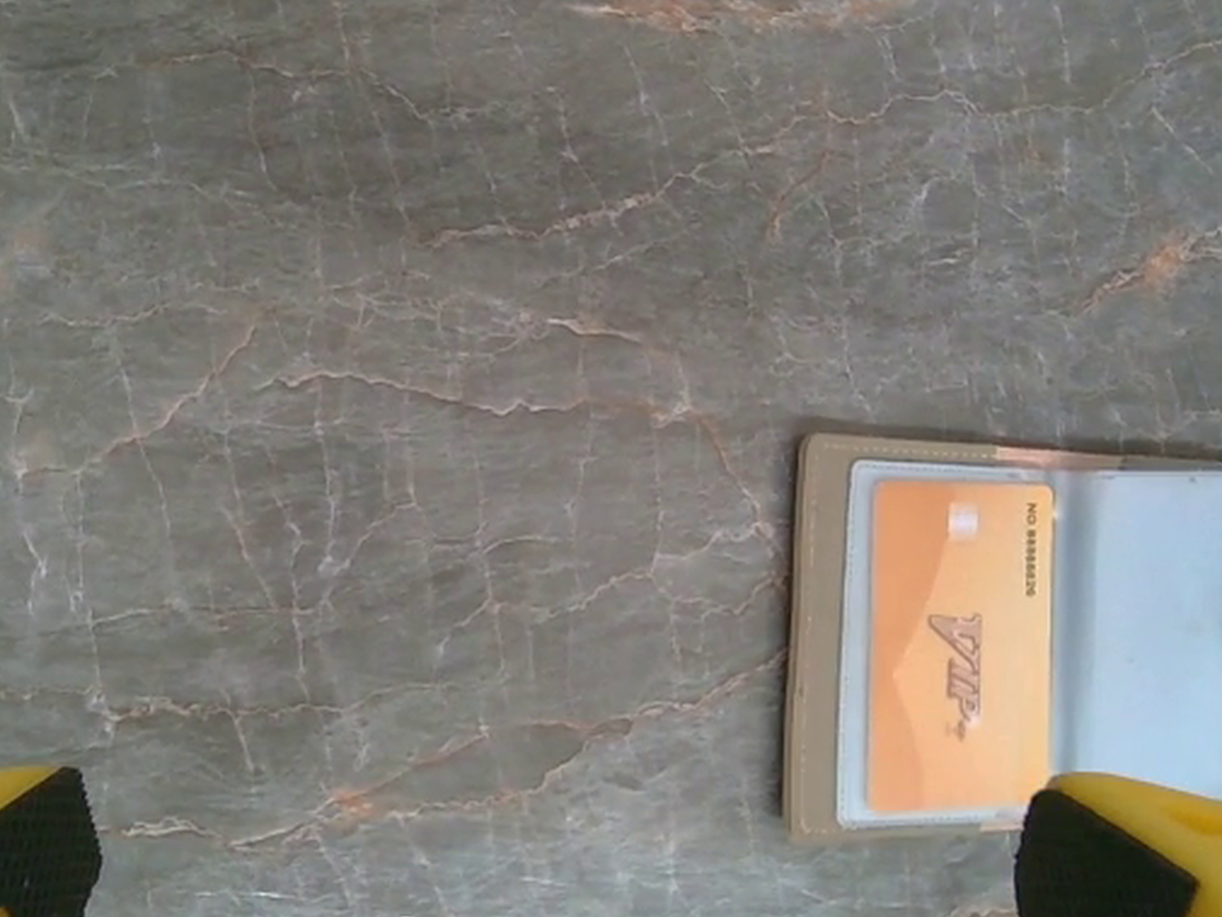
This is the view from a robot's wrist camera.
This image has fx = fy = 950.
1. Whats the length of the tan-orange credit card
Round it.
Around 9 centimeters long.
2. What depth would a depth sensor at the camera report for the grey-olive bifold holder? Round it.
The grey-olive bifold holder sits about 26 centimeters away.
